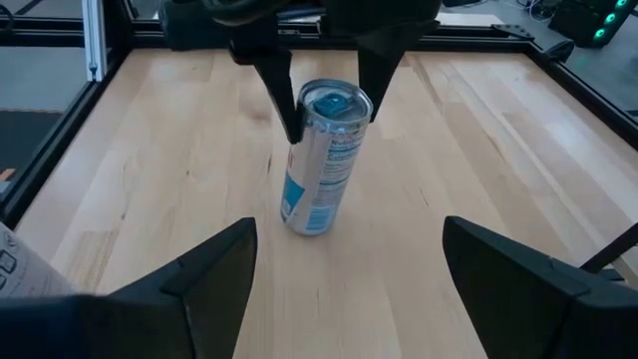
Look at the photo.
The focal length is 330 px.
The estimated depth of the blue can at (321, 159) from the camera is 235 millimeters.
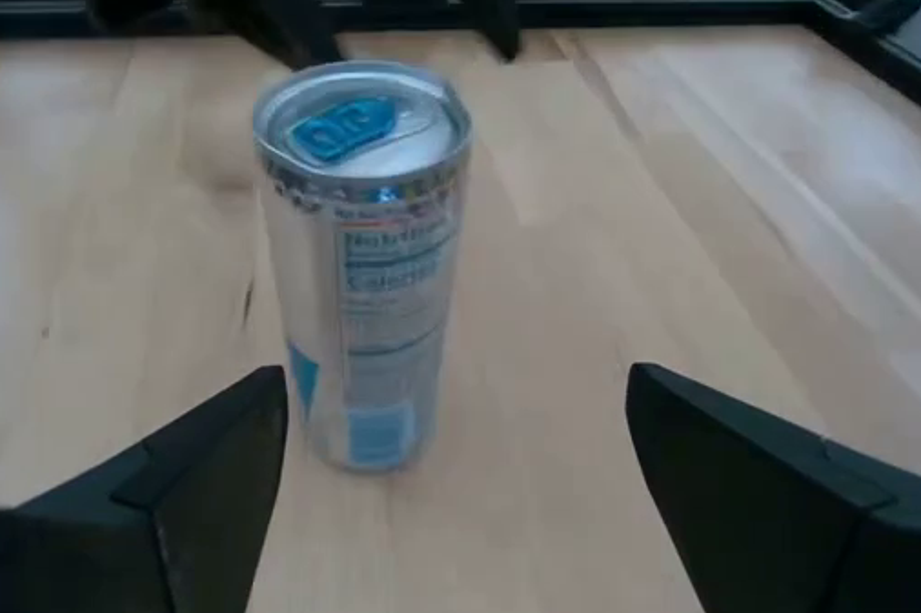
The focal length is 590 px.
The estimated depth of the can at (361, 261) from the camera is 148 millimeters.
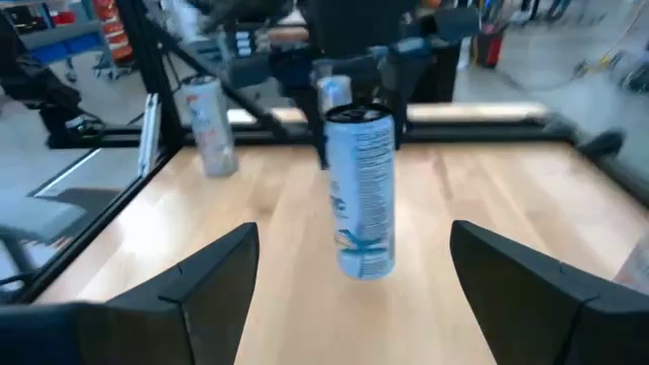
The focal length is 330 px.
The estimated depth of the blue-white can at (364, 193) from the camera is 257 millimeters.
